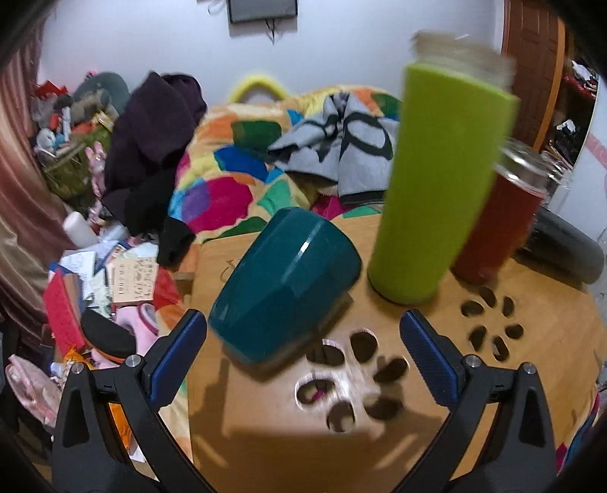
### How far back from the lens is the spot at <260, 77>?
1.225 m.

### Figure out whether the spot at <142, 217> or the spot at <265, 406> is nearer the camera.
The spot at <265, 406>.

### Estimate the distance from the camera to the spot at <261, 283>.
0.118 m.

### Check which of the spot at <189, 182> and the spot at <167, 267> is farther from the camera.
The spot at <189, 182>.

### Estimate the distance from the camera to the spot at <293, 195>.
0.421 m.

